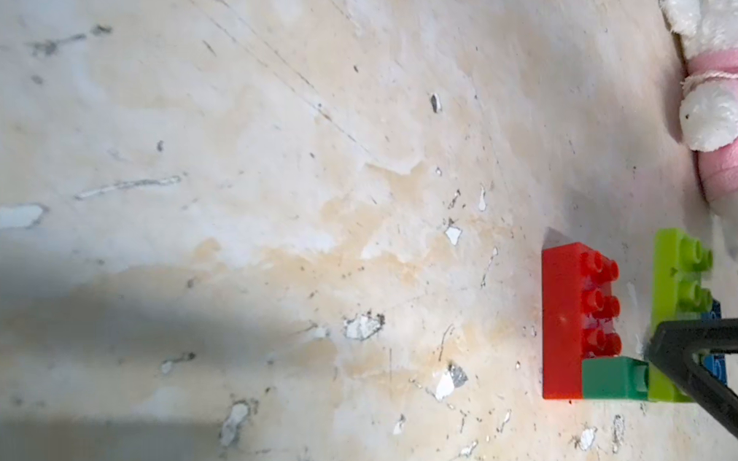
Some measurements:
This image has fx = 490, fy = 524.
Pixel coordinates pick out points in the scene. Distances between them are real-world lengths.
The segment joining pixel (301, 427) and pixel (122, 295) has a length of 50 millimeters.
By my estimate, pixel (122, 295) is 113 millimeters from the camera.
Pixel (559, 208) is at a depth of 234 millimeters.
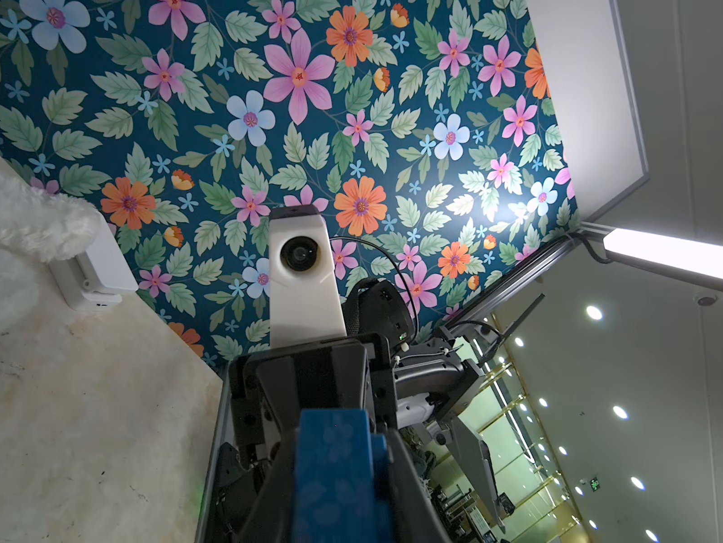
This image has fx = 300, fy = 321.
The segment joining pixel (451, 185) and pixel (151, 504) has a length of 738 millimeters.
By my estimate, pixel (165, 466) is 374 millimeters from the camera.
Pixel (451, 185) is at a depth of 722 millimeters.
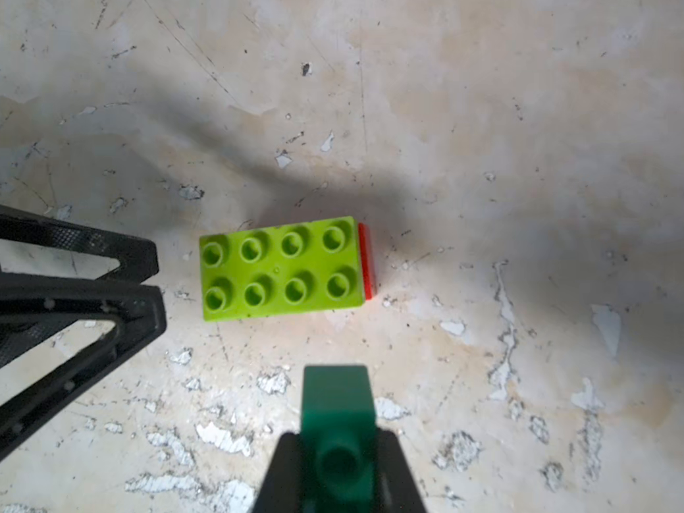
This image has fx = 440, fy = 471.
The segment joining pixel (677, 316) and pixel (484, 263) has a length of 77 millimeters.
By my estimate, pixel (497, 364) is 202 millimeters from the camera.
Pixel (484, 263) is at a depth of 203 millimeters.
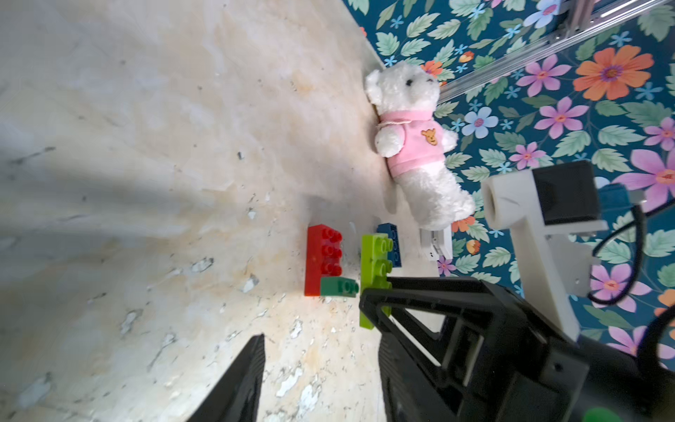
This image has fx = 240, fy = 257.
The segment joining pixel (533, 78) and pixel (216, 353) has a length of 889 millimeters.
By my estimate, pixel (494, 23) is 554 millimeters from the camera.
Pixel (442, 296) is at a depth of 139 millimeters.
